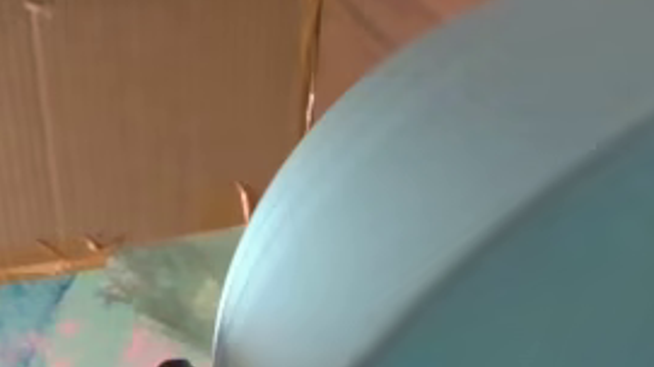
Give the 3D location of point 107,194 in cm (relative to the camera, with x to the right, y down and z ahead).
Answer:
(-15.4, 0.8, 53.4)

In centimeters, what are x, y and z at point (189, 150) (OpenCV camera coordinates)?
(-9.7, -2.3, 54.0)

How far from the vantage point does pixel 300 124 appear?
22.23 inches

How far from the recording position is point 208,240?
60.0 cm

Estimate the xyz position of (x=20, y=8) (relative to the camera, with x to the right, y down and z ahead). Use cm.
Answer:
(-17.9, -10.2, 43.2)

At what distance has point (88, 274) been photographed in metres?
0.575

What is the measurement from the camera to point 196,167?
55.0cm

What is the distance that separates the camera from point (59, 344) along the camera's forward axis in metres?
0.604

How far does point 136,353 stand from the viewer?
64.4cm

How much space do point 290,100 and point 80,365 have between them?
28.1 cm

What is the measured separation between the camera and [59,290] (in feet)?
1.882

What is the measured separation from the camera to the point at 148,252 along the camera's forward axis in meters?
0.583

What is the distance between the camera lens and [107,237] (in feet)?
1.822
